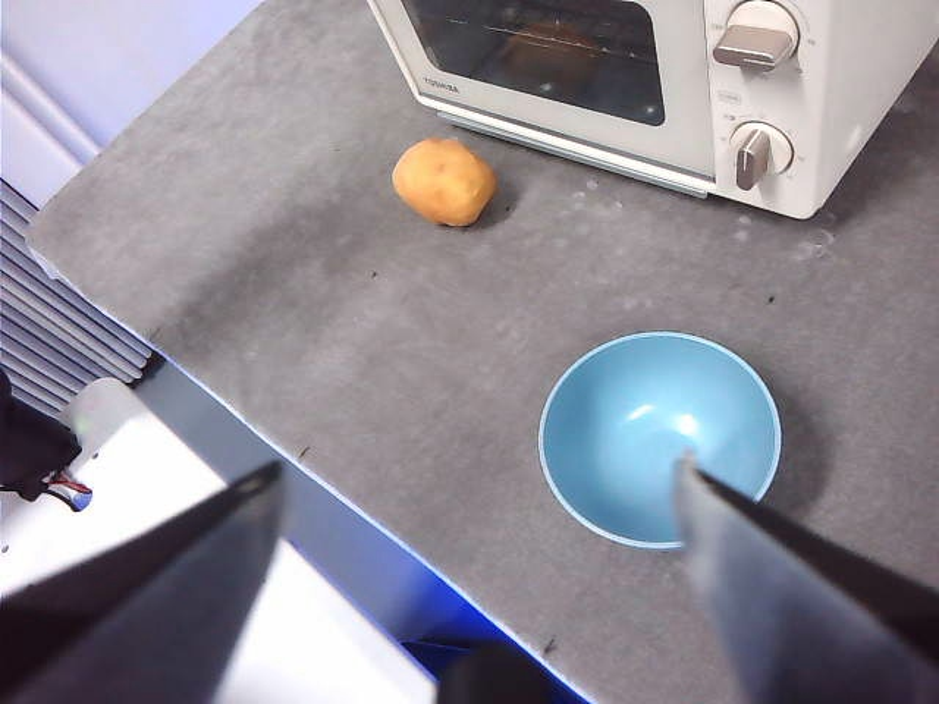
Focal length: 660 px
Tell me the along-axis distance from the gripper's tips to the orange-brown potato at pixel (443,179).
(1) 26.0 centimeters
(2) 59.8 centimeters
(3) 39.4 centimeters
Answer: 3
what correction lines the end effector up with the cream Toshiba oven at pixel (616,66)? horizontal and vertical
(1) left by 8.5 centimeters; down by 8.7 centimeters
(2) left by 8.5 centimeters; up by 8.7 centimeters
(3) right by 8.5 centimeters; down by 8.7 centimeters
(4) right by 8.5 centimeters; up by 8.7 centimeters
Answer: 4
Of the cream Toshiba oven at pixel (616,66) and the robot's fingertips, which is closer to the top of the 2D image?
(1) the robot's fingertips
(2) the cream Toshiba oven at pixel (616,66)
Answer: 2
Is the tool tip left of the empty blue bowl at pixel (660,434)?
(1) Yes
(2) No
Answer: 1
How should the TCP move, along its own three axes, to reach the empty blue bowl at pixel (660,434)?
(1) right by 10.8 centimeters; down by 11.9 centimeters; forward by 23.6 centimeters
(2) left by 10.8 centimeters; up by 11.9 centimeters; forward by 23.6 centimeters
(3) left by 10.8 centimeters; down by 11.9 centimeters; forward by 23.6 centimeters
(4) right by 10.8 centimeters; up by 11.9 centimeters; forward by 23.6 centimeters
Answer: 1
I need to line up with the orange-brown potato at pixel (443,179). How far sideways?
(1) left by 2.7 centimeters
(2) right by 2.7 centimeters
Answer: 1
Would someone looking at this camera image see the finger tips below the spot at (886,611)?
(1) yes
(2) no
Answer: 2
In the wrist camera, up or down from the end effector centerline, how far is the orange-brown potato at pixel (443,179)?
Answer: Up by 1.2 centimeters
